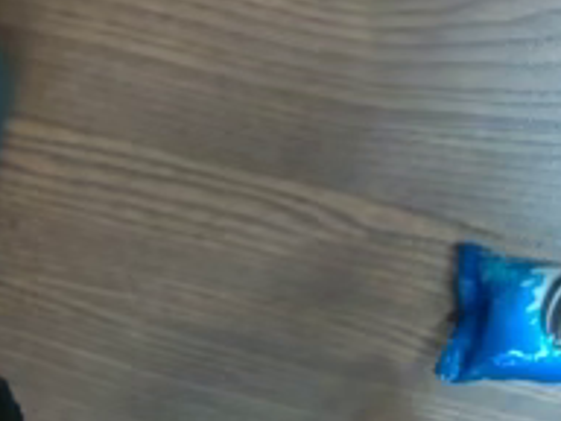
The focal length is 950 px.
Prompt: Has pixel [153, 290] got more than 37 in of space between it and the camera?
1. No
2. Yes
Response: 1.

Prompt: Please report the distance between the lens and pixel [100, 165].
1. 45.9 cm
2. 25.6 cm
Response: 1.

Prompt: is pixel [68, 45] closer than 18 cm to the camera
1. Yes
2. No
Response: 2.

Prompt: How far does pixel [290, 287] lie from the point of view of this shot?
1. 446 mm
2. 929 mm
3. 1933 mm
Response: 1.

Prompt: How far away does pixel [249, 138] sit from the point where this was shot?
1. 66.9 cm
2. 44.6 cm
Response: 2.

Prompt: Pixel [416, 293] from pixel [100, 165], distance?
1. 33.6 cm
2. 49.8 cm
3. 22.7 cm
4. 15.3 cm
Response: 4.

